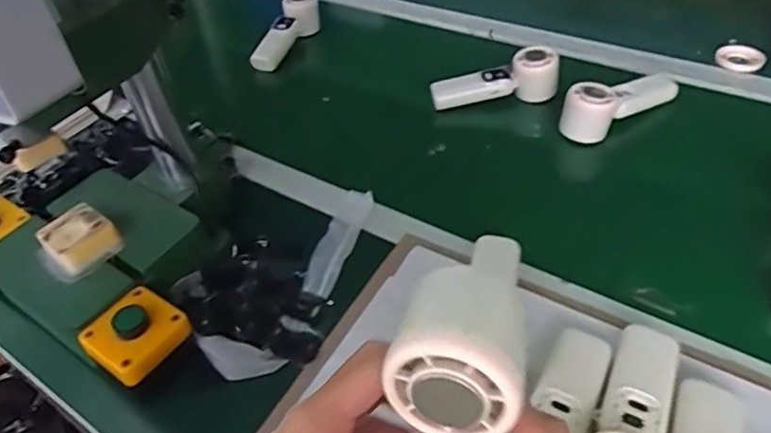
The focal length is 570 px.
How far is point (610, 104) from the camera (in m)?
0.679
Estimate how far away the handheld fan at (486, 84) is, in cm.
76.0
